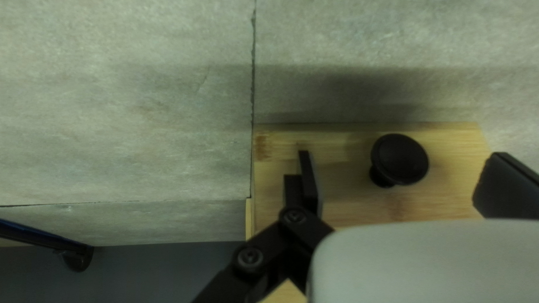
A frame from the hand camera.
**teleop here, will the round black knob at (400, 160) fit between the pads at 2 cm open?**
No

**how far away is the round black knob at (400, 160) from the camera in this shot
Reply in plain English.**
Estimated at 15.9 cm.

